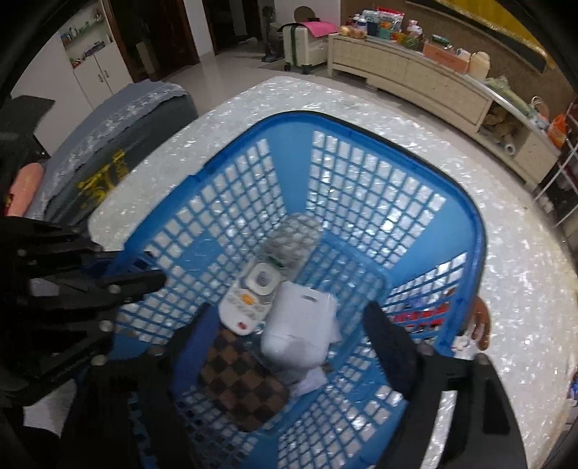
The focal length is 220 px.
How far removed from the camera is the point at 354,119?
13.90 inches

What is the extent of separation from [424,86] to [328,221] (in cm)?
145.1

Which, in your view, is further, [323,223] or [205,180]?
[323,223]

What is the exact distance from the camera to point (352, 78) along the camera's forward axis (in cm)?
129.6

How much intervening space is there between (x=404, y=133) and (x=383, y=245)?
27.7cm

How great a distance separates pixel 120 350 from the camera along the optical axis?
4.75 inches

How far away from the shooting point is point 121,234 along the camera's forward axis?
0.272 metres

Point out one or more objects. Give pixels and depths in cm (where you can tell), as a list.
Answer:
- blue plastic basket [289,141]: 16.8 cm
- white remote control [249,295]: 20.5 cm
- red toy car [415,315]
- brown checkered wallet [238,386]: 15.8 cm
- white plug adapter [299,331]: 16.3 cm

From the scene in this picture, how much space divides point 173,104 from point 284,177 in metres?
0.638

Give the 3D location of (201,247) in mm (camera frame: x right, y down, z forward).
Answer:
(-71, 0, 166)

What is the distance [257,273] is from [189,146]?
11.34 inches

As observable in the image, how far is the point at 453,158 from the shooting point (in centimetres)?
31.0

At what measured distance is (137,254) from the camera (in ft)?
0.386

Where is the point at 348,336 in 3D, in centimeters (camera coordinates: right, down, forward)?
(5.7, 8.9, 20.3)

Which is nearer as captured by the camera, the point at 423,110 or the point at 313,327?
the point at 313,327

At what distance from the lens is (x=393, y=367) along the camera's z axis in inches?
2.76

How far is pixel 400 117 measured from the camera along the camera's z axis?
360mm

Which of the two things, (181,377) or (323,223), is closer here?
(181,377)
